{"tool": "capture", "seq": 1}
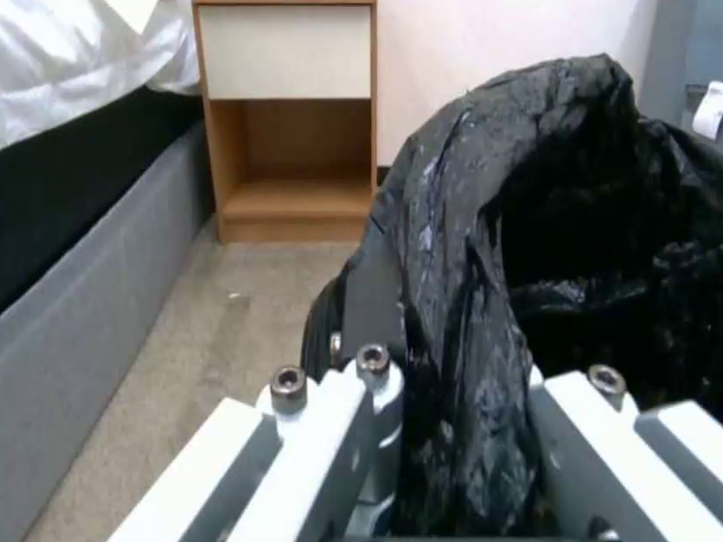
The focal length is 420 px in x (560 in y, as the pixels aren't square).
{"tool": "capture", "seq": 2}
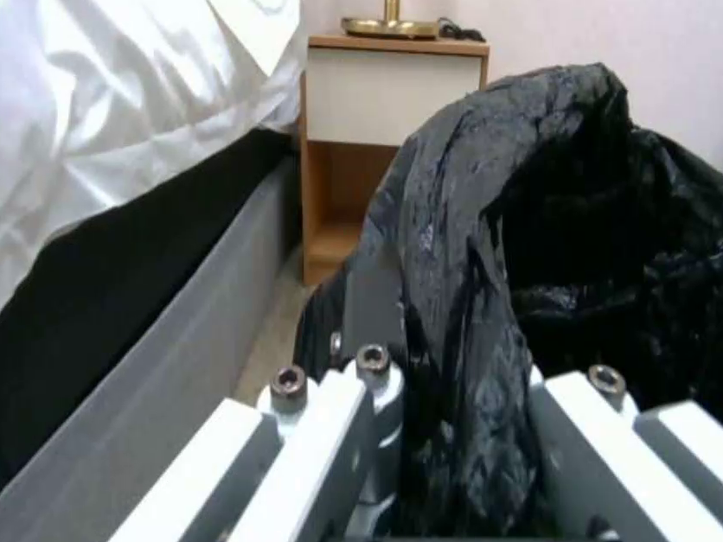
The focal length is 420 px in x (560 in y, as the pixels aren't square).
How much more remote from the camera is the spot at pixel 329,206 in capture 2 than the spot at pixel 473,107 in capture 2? 110.9 cm
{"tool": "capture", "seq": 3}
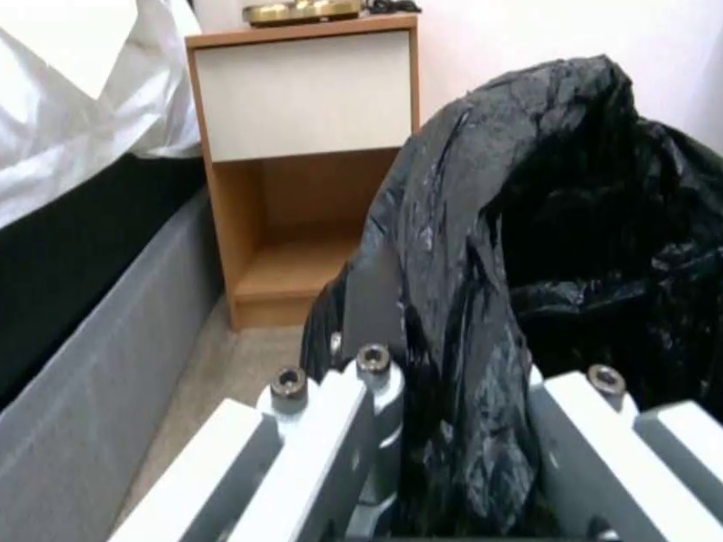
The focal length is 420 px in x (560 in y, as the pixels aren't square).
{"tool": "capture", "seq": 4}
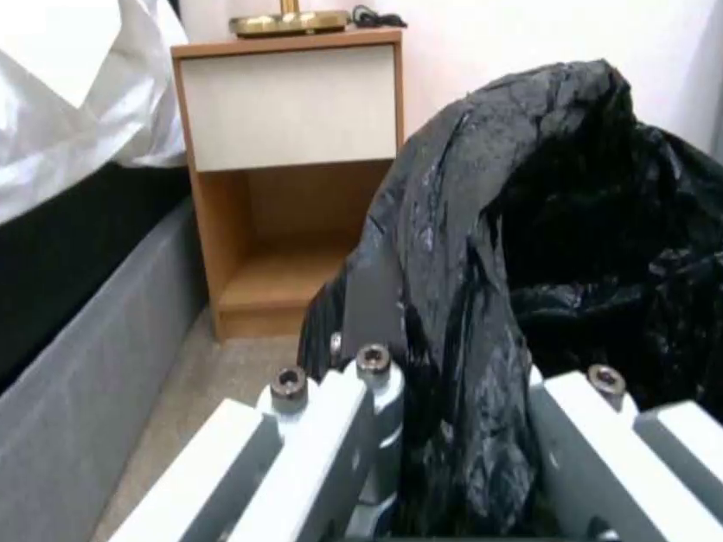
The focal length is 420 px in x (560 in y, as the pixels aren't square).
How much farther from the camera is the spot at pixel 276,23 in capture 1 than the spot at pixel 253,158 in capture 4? 13.3 cm
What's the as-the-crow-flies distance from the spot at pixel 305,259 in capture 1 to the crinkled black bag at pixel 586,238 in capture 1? 86.1 cm
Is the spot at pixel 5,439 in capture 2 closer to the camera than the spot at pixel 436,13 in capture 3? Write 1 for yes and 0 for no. 1
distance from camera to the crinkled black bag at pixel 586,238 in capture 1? 20.5 cm
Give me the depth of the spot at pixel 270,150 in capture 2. 103.0 cm
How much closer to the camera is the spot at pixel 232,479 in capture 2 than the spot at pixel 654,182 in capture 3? 10.7 cm
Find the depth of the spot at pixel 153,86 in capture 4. 61.7 cm
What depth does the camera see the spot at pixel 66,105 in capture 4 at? 47.6 cm
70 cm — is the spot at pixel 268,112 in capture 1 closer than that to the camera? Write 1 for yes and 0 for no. 0
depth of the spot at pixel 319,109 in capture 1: 126.3 cm
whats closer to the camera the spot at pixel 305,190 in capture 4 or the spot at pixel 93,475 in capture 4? the spot at pixel 93,475 in capture 4
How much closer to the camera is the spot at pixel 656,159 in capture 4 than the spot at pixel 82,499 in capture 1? 39.3 cm
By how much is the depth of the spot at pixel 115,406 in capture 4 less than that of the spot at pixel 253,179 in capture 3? 38.6 cm
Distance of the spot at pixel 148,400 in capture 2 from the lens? 50.6 cm
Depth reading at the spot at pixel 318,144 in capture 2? 103.5 cm
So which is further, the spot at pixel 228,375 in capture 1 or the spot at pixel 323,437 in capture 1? the spot at pixel 228,375 in capture 1
